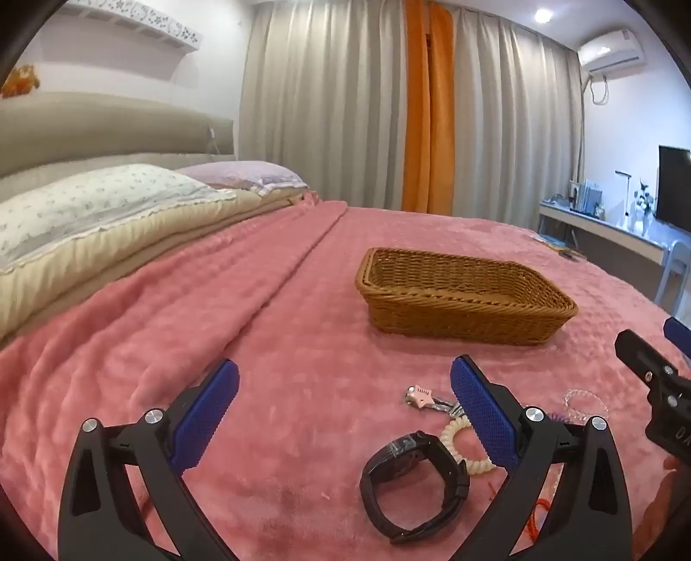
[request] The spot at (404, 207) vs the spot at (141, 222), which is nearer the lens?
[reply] The spot at (141, 222) sits closer.
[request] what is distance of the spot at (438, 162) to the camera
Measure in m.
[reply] Roughly 1.82 meters.
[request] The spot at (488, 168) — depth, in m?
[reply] 1.80 meters from the camera.
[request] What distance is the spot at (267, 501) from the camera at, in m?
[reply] I'd estimate 0.11 meters.
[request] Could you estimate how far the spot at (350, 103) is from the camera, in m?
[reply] That's 1.72 meters.
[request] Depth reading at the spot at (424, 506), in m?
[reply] Around 0.11 meters.
